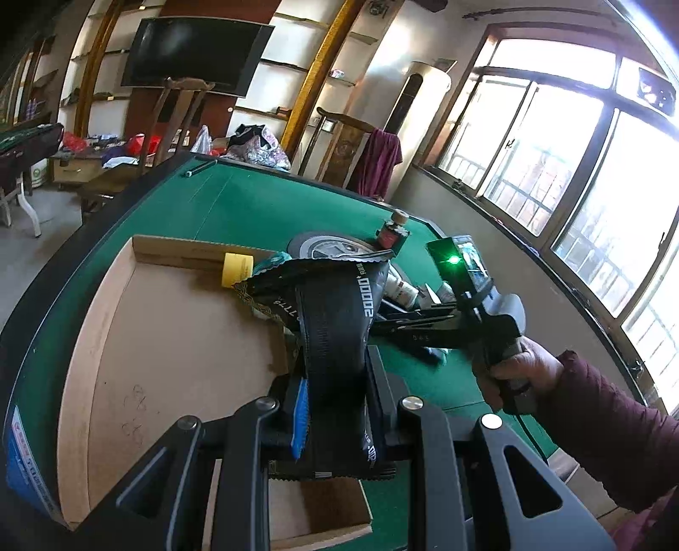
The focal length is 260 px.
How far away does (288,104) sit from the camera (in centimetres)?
179.4

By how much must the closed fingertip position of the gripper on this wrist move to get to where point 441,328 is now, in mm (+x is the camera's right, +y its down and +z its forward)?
(98, 6, 101)

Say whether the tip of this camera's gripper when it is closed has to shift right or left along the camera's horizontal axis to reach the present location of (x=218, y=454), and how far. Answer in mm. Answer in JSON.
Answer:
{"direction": "left", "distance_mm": 37}

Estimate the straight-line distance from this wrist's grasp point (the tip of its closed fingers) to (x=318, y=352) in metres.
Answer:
0.04

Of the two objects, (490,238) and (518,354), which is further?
(490,238)

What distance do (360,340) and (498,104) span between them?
2205 mm

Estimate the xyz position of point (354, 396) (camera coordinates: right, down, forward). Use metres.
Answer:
(0.007, 0.044, 0.098)

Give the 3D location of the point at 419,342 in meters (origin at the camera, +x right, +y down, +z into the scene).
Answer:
(0.080, 0.056, 0.247)

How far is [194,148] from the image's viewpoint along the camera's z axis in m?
1.48

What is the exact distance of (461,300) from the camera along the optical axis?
8.66 inches

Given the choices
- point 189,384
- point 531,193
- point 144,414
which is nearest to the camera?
point 144,414

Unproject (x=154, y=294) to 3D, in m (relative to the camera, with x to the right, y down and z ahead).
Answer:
(-0.196, 0.009, 0.228)

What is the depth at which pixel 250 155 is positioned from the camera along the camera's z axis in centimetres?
164.8

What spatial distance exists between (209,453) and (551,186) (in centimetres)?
179.9

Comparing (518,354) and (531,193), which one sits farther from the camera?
(531,193)

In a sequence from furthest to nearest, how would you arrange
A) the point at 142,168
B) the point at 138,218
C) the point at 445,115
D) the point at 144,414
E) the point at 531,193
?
the point at 445,115 → the point at 531,193 → the point at 142,168 → the point at 138,218 → the point at 144,414

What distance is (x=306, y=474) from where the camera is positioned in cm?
8.6

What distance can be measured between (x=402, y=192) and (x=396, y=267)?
187.9cm

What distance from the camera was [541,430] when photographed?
0.931 ft

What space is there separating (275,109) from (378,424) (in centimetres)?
236.9

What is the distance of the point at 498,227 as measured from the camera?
127.8cm

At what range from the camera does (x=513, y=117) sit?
120.2 centimetres

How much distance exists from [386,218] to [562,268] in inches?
40.59

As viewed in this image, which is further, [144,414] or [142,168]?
[142,168]

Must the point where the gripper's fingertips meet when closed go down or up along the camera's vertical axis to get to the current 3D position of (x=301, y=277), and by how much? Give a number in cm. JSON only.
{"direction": "up", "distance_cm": 3.8}

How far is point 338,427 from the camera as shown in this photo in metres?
0.09

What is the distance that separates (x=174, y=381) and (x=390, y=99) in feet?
7.57
